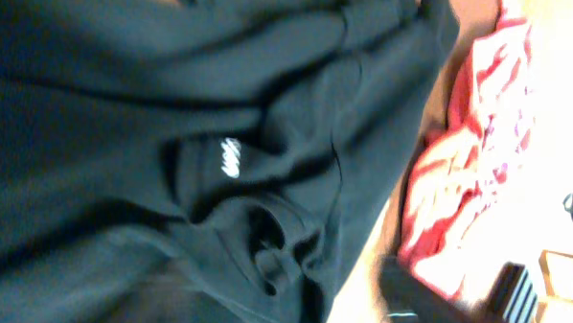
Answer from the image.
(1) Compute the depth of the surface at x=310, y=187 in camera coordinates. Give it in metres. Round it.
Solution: Approximately 0.21 m
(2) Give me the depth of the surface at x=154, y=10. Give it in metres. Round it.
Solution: Approximately 0.18 m
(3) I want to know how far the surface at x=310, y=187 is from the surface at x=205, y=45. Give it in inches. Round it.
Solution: Approximately 4 in
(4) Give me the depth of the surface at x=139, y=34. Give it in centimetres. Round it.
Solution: Approximately 17 cm
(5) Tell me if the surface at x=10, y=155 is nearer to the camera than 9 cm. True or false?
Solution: False
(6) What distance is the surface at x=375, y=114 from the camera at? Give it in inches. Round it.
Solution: Approximately 11 in
